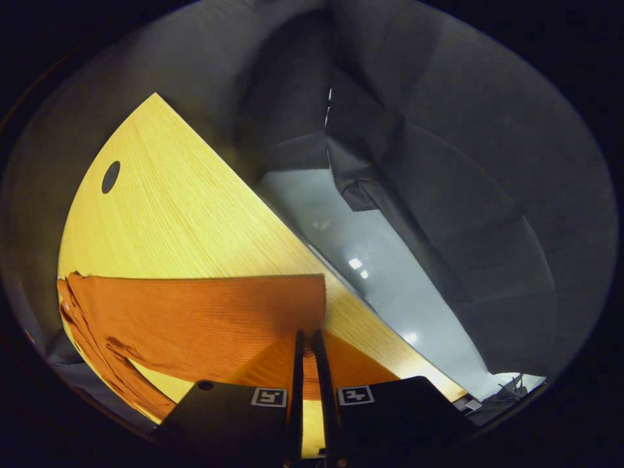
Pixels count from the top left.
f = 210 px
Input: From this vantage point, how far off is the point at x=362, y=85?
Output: Looks like 34.9 centimeters.
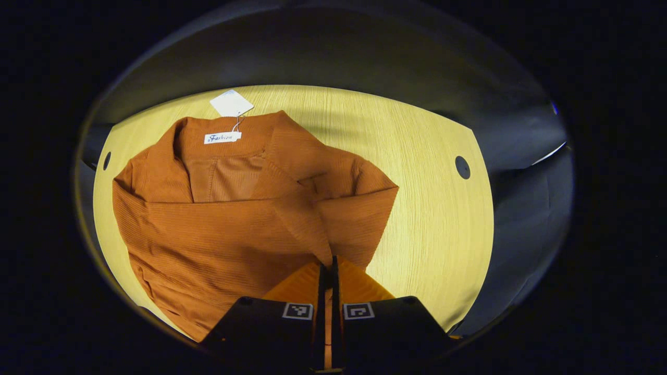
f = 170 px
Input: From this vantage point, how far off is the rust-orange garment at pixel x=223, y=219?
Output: Looks like 15.8 centimeters.
